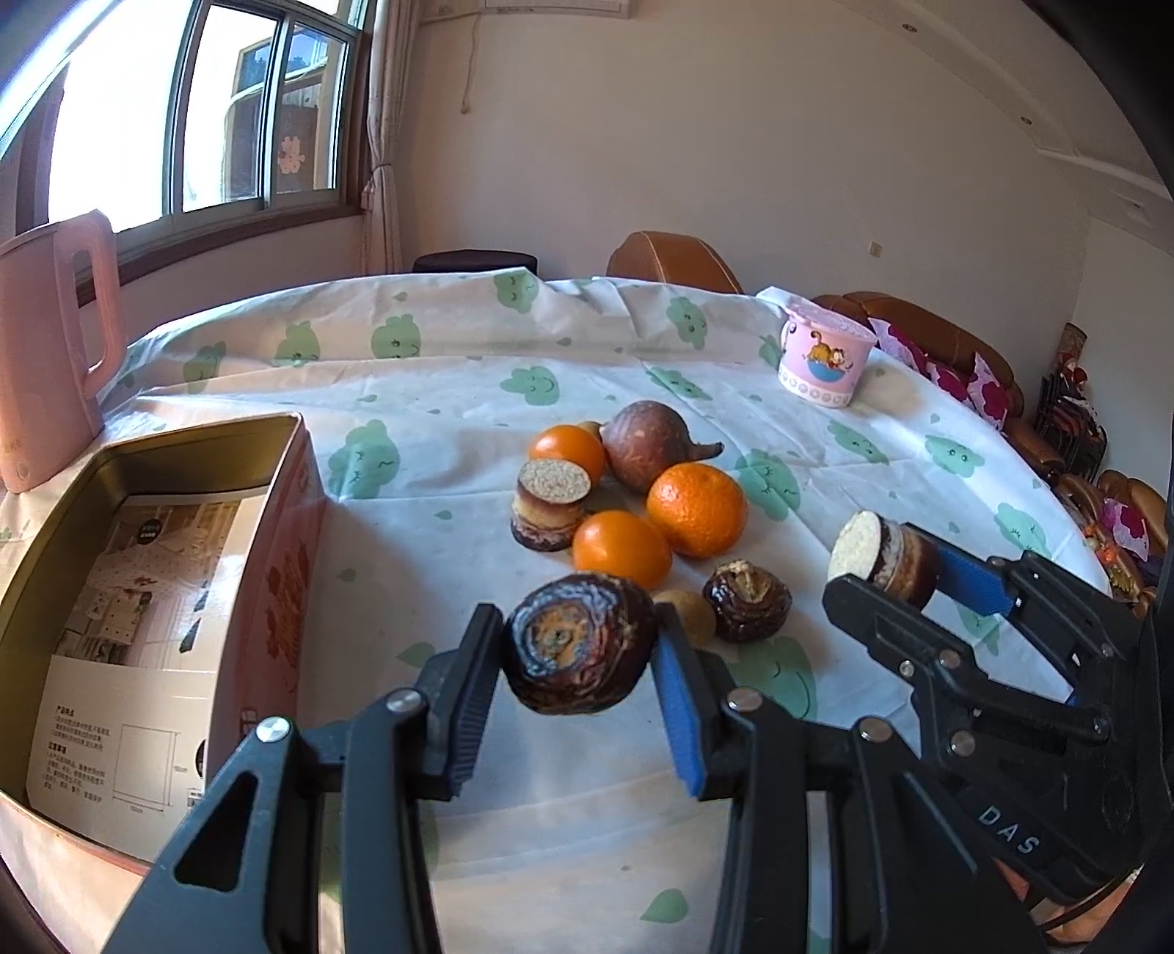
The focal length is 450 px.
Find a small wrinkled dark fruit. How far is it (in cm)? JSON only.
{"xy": [577, 647], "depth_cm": 10.2}
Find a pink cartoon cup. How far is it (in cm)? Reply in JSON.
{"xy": [825, 346], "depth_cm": 36.2}
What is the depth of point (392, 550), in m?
0.185
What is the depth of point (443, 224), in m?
2.062
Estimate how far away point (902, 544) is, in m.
0.114
